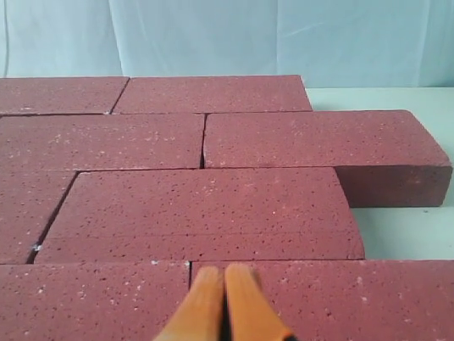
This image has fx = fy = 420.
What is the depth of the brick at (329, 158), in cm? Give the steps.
Actual span ≈ 23.2 cm
Edge pixels: (205, 158), (448, 158)
Span in the image = 448 − 205 = 243 px
Depth = focal length × actual span / span in the image = 420 × 23.2 / 243 = 40.1 cm
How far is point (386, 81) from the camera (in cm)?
67.7
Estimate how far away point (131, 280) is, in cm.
28.1
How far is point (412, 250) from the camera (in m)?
0.369
